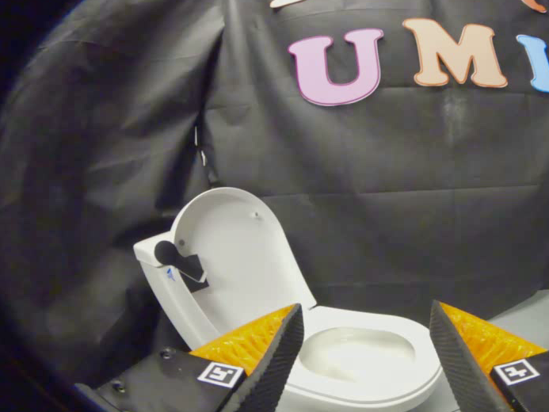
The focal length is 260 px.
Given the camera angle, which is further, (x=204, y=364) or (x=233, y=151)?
(x=233, y=151)

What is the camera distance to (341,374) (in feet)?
1.602

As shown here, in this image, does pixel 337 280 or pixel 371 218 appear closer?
pixel 371 218

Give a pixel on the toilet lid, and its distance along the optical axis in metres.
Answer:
[238,254], 0.613 metres

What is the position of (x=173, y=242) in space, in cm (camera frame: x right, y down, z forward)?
(-18.6, 7.1, 44.0)

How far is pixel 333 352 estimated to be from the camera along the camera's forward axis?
544mm

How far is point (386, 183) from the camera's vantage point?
2.336 feet

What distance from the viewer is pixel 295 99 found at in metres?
0.793

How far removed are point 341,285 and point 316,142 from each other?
0.555m

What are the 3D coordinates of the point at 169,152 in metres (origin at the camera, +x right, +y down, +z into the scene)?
(-0.347, -0.183, 0.761)

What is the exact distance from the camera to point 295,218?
0.859 metres

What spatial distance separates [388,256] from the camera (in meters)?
0.754

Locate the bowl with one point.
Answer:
[366,365]

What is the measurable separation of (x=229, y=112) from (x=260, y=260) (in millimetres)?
592

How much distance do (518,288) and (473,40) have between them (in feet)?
3.546

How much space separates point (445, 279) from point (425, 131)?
57.1 cm

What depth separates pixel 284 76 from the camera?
0.791 m

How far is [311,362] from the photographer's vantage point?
20.49 inches
